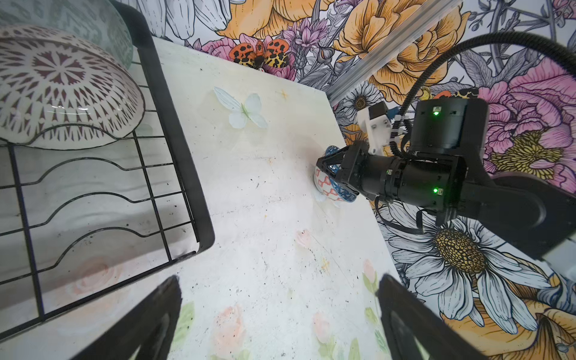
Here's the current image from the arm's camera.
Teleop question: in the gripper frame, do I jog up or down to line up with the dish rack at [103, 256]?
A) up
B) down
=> B
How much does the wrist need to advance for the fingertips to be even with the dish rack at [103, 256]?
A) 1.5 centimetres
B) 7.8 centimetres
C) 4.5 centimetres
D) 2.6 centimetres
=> B
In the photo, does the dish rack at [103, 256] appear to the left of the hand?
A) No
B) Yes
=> B
